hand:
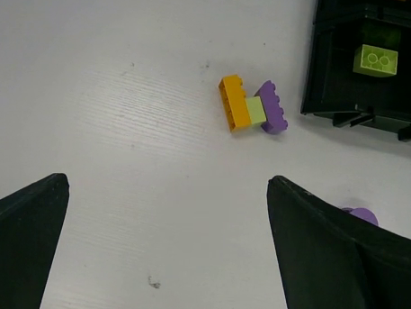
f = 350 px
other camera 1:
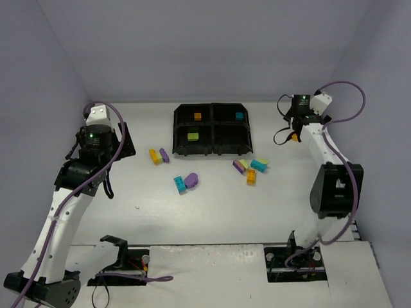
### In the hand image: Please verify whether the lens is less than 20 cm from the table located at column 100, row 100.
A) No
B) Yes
A

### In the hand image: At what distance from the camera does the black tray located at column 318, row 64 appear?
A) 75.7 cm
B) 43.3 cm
B

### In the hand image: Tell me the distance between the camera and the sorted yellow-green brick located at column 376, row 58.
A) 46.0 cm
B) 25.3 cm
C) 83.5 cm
A

